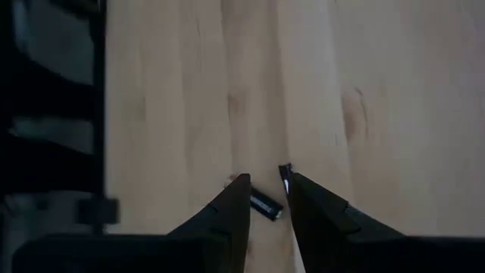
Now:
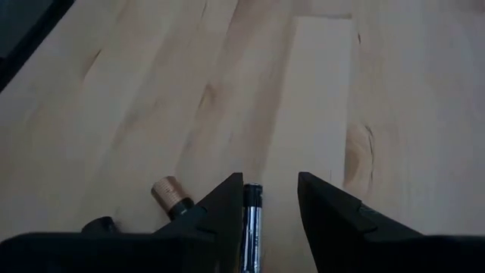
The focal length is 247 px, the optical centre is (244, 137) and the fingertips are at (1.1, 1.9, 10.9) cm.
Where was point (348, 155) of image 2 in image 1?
[346, 119]
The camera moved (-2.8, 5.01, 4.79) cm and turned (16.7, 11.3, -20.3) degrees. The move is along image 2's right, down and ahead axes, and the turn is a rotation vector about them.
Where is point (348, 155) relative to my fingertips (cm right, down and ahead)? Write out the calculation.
In image 1: (346, 119)
Lens distortion: small
With the camera's turn undone = (346, 119) rotated by (-16.7, -11.3, 20.3) degrees = (283, 217)
Parallax in x = 283 - 348 = -65 px
Pixels from centre = 283 - 244 = 39 px
Depth = (focal length · move right - pixels from centre · move ahead) / parallax = (247 · (-2.8) - 39 · 4.79) / (-65) = (-691.6 - 186.81) / (-65) = -878.41 / (-65) = 13.5 cm
Right of the camera = (x - centre x) · depth / focal length = (348 - 244) · 13.5 / 247 = 5.7 cm
Down from the camera = (y - centre y) · depth / focal length = (155 - 137) · 13.5 / 247 = 1.0 cm
Offset = (right, down, depth) - fingertips = (5.7, 1.0, 13.5) - (1.1, 1.9, 10.9) = (4.6, -0.9, 2.6) cm
Would closing now pinch that exact spot? no
